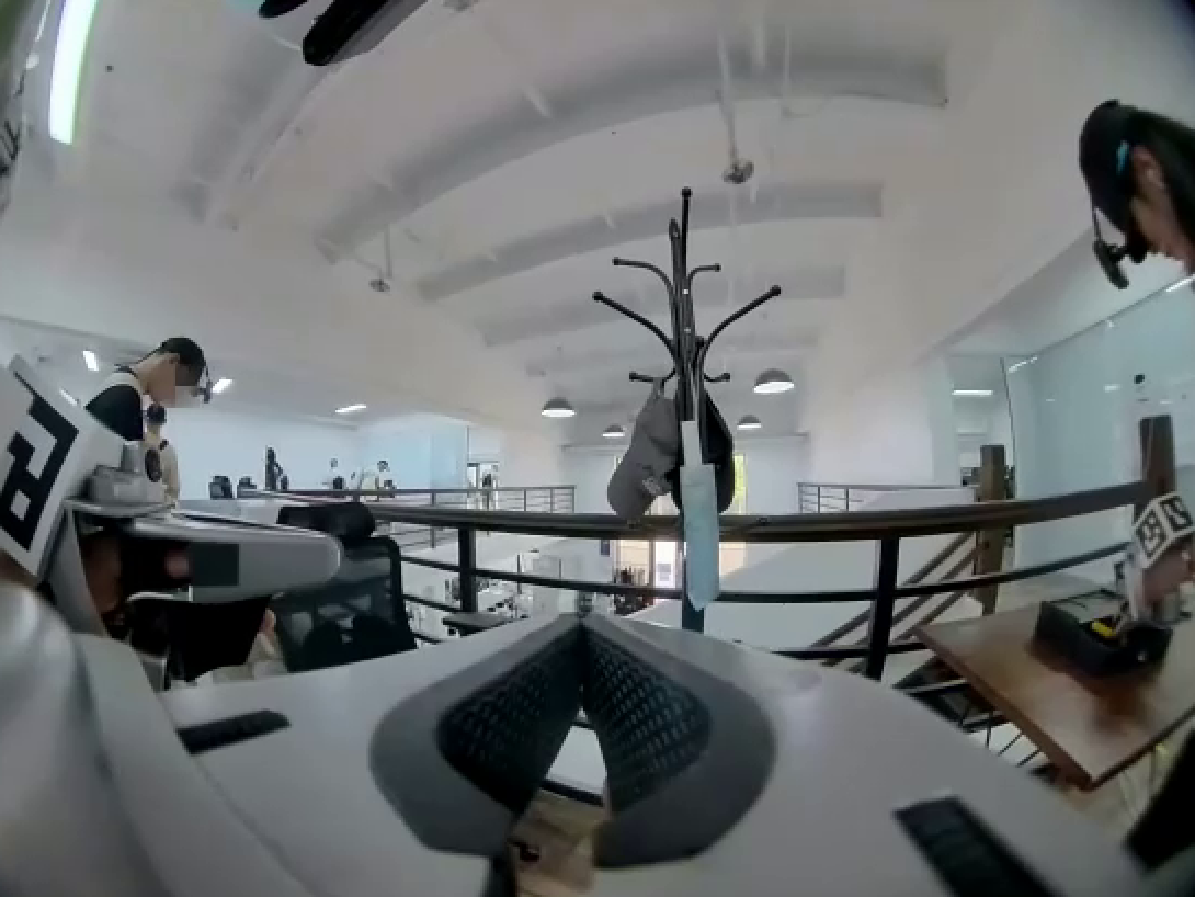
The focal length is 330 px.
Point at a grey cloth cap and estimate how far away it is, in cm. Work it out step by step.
Position in the image: (647, 468)
Opposite edges: (625, 518), (674, 406)
Size in the image = √((674 − 625)² + (518 − 406)²) = 122 px
Physical size ≈ 26.3 cm
Depth = focal length × physical size ÷ size in the image = 330 × 26.3 ÷ 122 = 71.1 cm
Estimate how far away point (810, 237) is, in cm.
283.3
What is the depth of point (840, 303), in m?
3.784
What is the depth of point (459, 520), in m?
1.230
